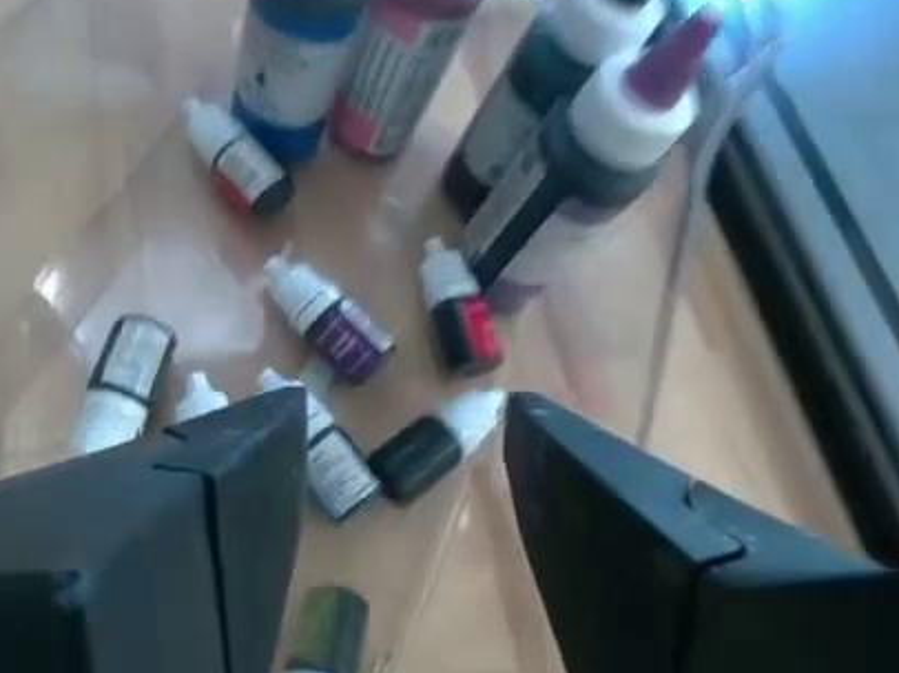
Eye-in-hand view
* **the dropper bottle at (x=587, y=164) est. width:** 33 mm
